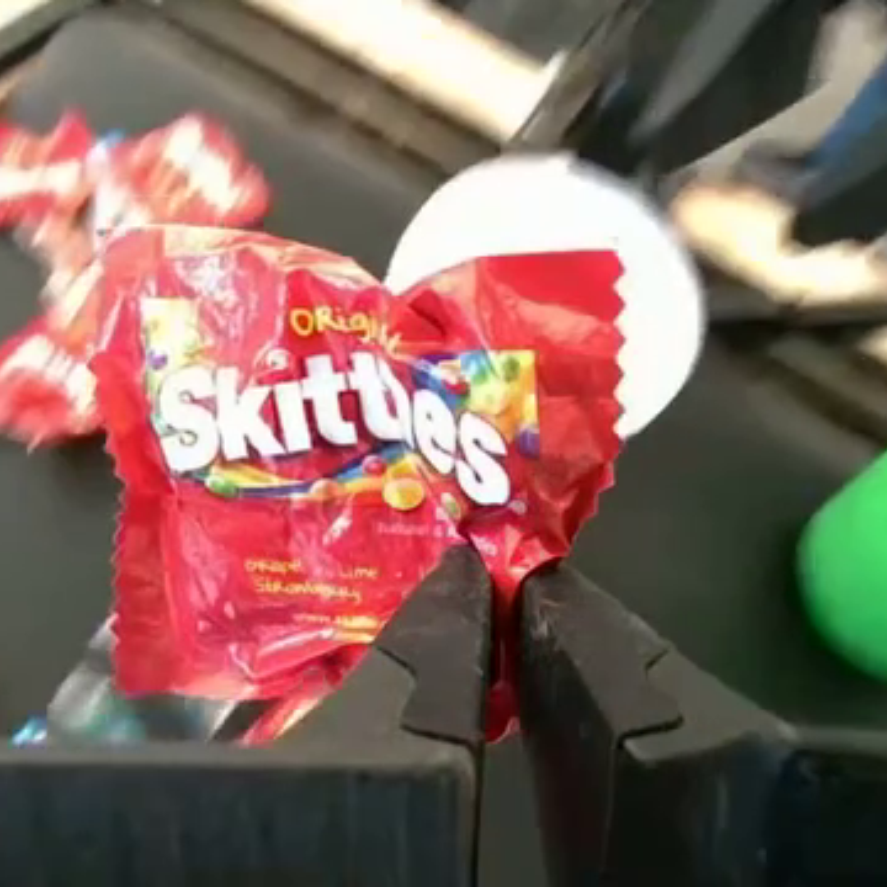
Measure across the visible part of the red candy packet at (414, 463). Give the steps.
Real span ≈ 6.9 cm
Endpoints: (117, 463), (609, 463)
Span in the image = 609 - 117 = 492 px
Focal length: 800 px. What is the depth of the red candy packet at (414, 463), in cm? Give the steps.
Distance = focal length · real span / span in the image = 800 · 6.9 / 492 = 11.2 cm
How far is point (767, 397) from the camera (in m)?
0.547
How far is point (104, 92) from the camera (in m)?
0.524
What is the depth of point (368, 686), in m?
0.067
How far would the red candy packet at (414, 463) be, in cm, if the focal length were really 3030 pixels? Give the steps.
Distance = focal length · real span / span in the image = 3030 · 6.9 / 492 = 42.5 cm
